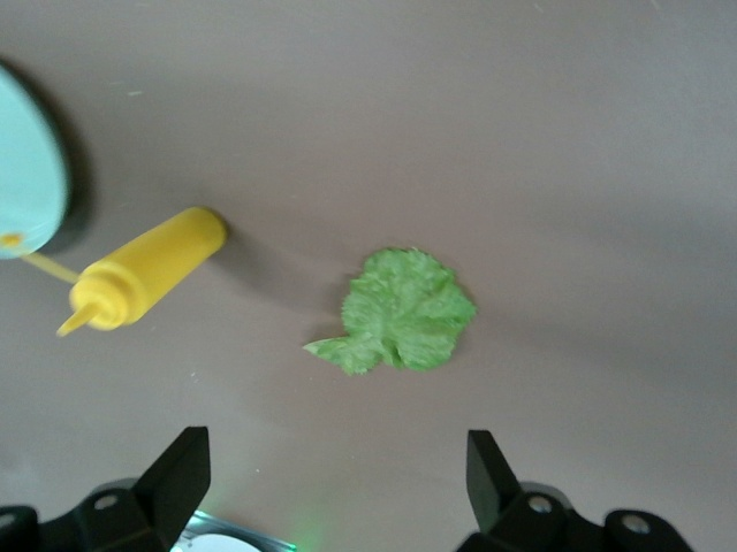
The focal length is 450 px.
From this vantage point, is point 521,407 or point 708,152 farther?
point 521,407

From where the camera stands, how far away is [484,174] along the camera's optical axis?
356mm

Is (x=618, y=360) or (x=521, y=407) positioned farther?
(x=521, y=407)

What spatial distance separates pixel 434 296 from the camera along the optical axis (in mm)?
399

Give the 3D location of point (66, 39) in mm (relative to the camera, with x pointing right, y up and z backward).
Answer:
(-258, 202, -373)

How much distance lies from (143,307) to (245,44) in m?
0.217

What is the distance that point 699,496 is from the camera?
17.50 inches

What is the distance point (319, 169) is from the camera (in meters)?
0.379

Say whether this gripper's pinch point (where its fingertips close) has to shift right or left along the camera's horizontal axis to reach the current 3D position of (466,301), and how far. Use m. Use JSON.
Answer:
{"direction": "right", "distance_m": 0.096}

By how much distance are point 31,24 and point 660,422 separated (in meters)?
0.662

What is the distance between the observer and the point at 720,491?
0.438 m

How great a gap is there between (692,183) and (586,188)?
0.074 metres

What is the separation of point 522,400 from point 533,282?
5.05 inches

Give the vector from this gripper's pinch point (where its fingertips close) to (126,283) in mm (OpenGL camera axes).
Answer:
(-153, 56, -132)

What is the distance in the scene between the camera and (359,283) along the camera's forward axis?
408mm

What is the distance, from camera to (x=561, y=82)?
319 mm

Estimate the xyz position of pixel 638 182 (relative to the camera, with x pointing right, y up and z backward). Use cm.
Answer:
(20.4, 7.3, -33.7)

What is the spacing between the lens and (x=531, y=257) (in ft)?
1.234

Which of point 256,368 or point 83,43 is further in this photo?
point 256,368

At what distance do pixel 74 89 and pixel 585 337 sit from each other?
50.5 centimetres

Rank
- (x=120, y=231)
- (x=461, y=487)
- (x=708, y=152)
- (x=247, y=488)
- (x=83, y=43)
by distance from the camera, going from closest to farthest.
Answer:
(x=708, y=152) < (x=83, y=43) < (x=120, y=231) < (x=461, y=487) < (x=247, y=488)

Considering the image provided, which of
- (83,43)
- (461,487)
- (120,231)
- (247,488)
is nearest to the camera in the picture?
(83,43)

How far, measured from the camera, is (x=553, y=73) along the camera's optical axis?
1.043 ft

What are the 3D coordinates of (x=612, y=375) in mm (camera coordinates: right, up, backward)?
(221, -90, -407)

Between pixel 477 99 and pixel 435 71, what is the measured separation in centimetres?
3.7

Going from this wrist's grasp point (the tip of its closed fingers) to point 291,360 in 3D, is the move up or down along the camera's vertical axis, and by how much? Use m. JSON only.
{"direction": "down", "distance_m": 0.027}

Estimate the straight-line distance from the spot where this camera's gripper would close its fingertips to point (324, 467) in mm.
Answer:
400
